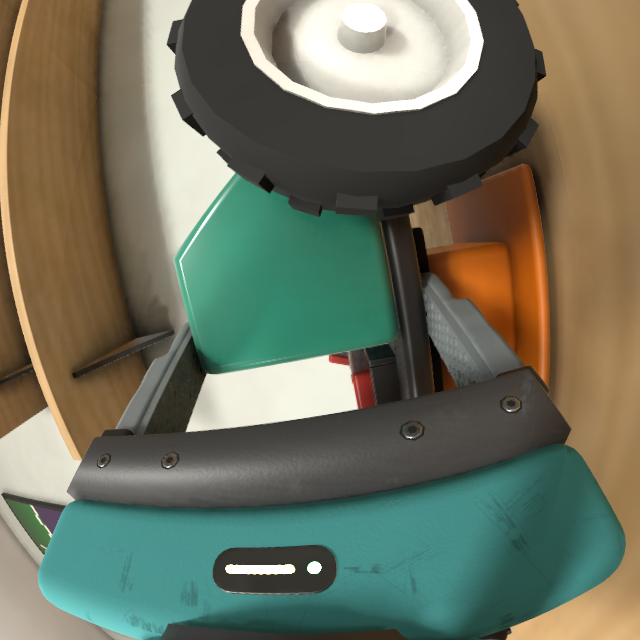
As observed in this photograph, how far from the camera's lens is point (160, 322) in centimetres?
49.9

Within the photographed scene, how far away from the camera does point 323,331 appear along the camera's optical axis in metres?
0.129

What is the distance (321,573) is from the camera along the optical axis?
36 millimetres

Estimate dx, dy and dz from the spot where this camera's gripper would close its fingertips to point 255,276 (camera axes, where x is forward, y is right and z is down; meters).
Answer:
(-0.027, -0.020, -0.015)

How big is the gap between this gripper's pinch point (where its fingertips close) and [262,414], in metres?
0.420

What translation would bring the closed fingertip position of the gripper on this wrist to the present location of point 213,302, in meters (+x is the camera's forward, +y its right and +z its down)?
(-0.024, -0.038, -0.005)

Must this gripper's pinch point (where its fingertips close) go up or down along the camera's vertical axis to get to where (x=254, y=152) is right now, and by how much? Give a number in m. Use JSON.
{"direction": "up", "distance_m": 0.030}

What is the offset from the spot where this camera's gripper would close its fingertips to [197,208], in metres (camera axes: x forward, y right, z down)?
(0.308, -0.182, -0.168)

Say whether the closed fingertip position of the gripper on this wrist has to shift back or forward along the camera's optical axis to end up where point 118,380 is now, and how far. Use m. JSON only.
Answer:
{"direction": "forward", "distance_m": 0.280}

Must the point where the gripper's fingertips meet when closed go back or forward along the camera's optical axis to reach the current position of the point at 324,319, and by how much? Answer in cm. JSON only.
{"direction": "back", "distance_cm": 2.4}

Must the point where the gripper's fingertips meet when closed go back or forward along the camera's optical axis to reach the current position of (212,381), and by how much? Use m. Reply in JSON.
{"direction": "forward", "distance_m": 0.366}

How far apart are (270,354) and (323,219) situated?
57mm

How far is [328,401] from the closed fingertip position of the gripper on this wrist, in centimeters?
39.4

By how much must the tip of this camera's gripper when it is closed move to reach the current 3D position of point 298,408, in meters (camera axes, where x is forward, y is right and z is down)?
(0.373, -0.030, 0.147)

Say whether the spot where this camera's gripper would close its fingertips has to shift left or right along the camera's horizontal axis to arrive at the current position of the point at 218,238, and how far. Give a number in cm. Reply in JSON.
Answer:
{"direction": "left", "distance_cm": 3.5}

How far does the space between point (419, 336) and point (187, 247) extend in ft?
0.333

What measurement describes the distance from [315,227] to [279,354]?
0.171ft

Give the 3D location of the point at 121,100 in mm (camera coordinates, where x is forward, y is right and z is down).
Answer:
(416, -350, -387)

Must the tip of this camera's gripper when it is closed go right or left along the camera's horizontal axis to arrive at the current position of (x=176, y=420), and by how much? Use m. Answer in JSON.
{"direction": "left", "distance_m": 0.047}

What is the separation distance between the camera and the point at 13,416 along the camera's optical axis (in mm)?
436
